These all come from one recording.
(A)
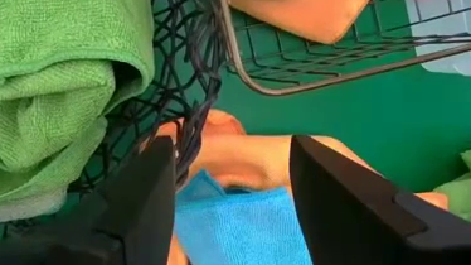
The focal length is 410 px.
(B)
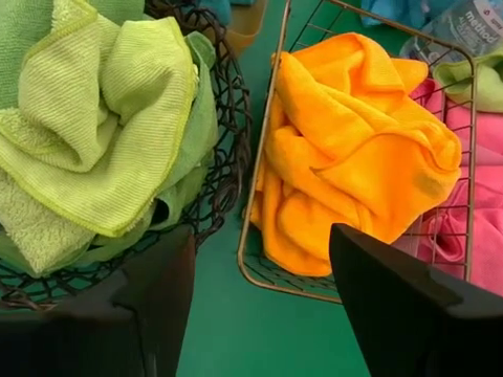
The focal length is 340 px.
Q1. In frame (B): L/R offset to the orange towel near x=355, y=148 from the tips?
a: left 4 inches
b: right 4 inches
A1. b

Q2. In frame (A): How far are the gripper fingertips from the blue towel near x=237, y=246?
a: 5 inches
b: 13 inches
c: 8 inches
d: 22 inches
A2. c

